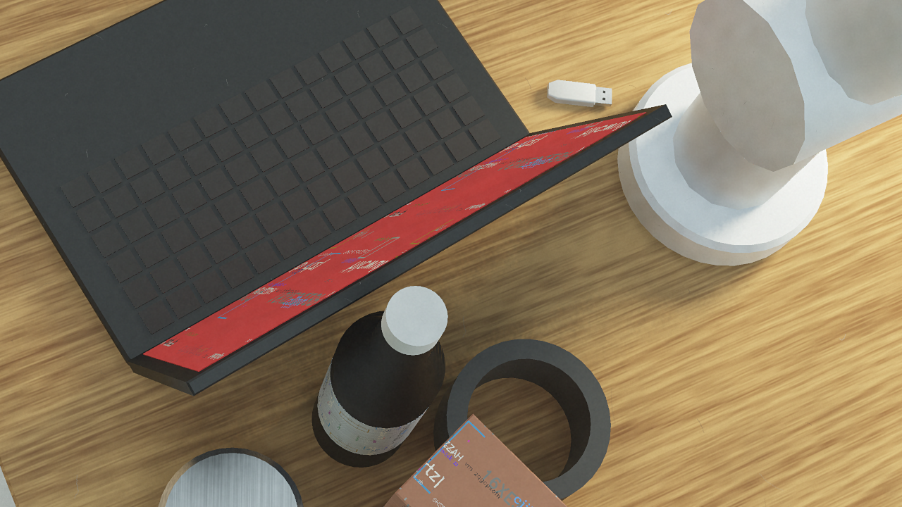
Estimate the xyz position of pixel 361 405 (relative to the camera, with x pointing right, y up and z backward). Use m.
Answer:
(-0.047, -0.080, -0.799)

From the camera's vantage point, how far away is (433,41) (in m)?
1.019

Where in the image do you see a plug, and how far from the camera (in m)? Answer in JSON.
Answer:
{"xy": [578, 94], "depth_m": 1.032}

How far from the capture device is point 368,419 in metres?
0.812

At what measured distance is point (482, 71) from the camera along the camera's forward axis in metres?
1.020

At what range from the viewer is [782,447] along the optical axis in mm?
984

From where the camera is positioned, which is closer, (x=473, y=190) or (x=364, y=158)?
(x=473, y=190)

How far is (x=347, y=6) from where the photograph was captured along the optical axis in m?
1.018

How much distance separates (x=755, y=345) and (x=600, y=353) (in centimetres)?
10.7

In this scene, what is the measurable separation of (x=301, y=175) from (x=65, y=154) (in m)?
0.148

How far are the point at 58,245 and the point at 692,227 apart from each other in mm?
401

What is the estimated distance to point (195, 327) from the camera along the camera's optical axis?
35.66 inches

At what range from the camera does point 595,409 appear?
0.920m

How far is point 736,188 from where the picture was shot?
37.94 inches

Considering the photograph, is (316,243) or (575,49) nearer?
(316,243)

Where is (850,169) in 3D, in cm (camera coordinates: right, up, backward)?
(27.9, 5.9, -105.9)

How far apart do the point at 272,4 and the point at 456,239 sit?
11.57 inches

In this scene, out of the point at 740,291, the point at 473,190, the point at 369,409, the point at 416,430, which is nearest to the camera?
the point at 369,409
